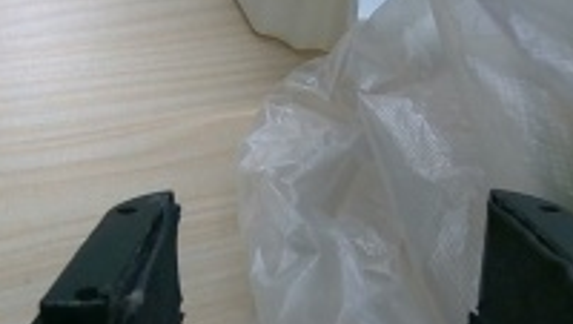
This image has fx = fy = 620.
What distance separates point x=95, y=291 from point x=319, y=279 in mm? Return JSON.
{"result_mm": 114}
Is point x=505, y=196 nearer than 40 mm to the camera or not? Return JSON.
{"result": false}
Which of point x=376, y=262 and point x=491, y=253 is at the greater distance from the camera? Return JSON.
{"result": "point x=376, y=262"}
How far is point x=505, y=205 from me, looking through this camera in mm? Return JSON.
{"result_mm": 95}
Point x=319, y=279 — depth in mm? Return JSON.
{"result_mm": 179}
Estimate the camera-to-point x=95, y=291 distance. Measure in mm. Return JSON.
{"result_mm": 72}
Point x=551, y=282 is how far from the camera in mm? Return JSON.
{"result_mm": 79}
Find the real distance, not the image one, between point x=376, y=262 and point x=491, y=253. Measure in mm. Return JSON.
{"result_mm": 86}
